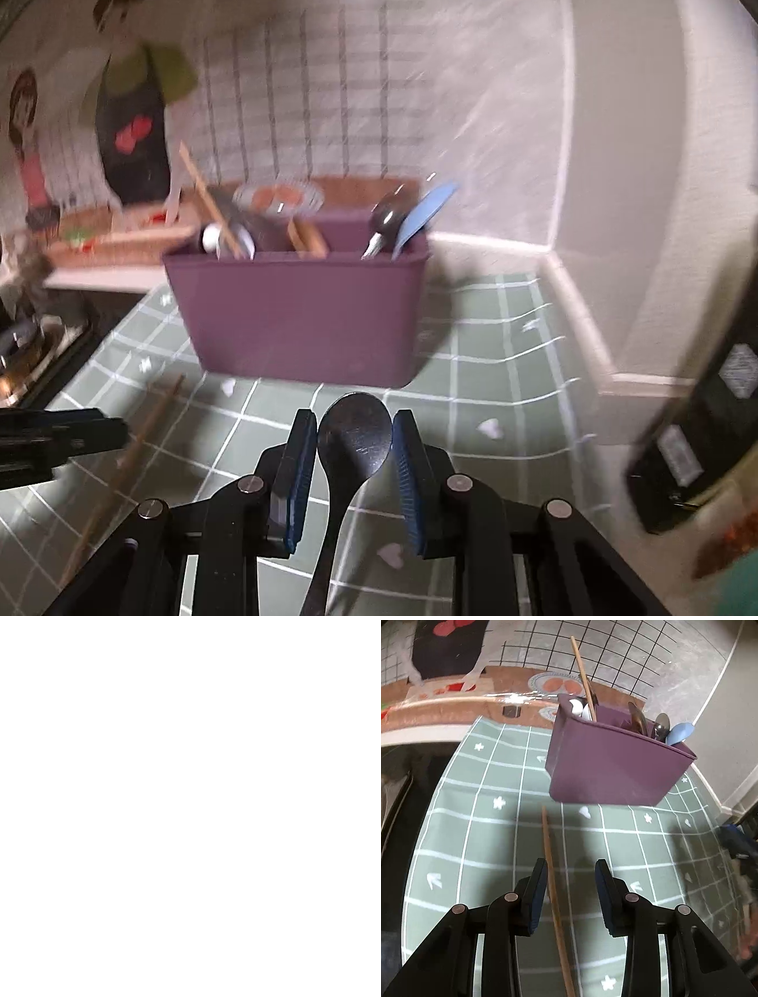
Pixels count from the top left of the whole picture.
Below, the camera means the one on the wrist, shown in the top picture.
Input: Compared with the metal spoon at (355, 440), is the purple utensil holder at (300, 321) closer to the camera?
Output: no
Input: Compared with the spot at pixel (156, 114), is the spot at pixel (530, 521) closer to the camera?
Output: yes
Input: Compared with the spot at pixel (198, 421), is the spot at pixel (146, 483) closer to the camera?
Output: yes
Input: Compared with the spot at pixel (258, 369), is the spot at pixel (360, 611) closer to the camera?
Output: yes
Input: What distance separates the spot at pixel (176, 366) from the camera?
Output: 10.2 inches
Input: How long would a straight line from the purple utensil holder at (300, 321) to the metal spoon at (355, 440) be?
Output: 4.4 inches
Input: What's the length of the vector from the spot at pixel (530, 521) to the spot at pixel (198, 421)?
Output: 9.0 inches
